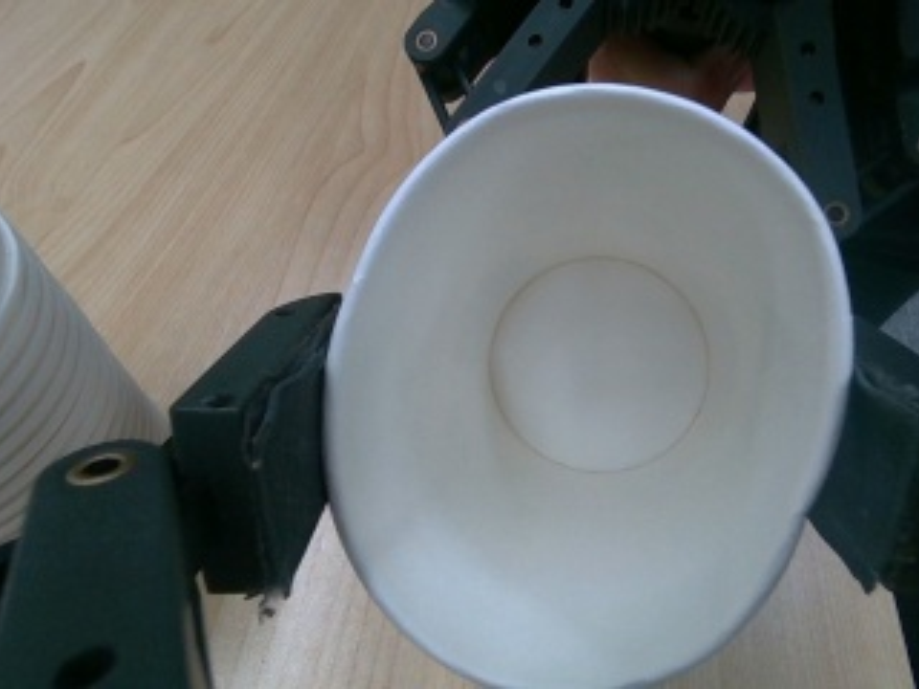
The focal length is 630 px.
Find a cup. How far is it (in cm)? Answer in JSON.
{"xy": [598, 377], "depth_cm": 11.0}
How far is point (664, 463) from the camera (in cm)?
10.4
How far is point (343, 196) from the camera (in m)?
0.28
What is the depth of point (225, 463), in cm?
6.9
